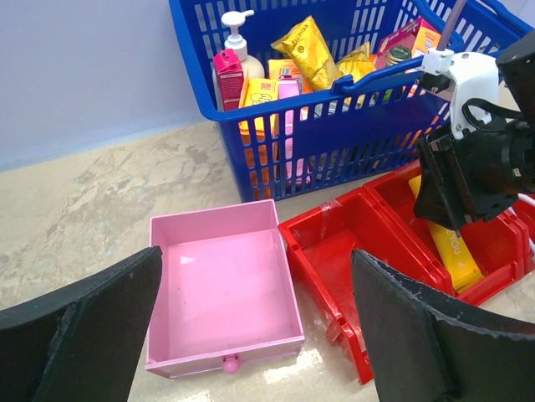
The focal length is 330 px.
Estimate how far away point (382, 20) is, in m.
0.570
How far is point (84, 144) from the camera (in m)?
0.558
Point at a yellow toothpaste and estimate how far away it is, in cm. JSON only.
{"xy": [457, 260], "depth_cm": 40.8}
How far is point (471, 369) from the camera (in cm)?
6.0
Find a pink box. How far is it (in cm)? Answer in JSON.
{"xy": [226, 313], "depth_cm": 38.8}
